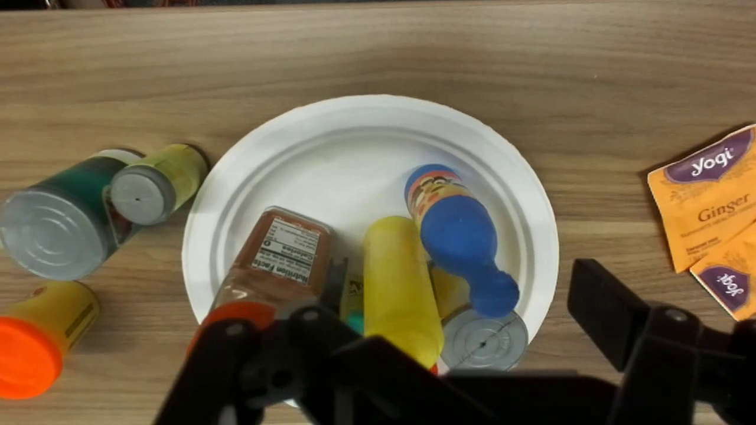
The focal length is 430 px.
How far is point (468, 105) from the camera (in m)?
0.233
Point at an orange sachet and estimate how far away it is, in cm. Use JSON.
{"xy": [701, 186], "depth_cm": 24.6}
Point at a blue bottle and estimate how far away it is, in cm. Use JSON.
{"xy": [450, 216], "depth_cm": 18.6}
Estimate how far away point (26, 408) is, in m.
0.315
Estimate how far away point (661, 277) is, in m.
0.277
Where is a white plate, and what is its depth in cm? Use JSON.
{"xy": [323, 163], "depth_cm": 24.0}
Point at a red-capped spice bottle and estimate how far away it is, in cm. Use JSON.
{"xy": [279, 267], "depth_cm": 19.9}
